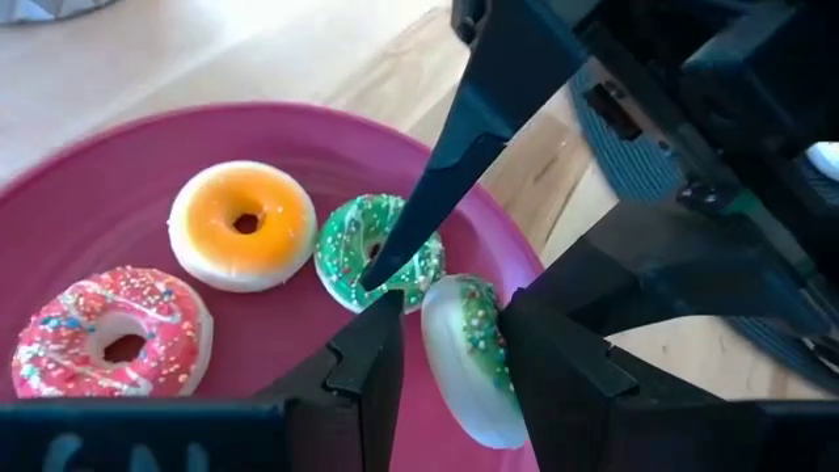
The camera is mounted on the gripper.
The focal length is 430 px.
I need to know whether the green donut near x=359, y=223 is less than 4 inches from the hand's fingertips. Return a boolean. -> true
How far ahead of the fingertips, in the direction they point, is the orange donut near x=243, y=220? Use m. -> 0.056 metres
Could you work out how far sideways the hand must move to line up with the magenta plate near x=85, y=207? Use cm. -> left by 12.5 centimetres
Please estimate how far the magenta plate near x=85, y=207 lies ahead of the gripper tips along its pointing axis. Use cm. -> 4.1 centimetres
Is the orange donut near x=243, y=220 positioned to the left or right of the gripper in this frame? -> left
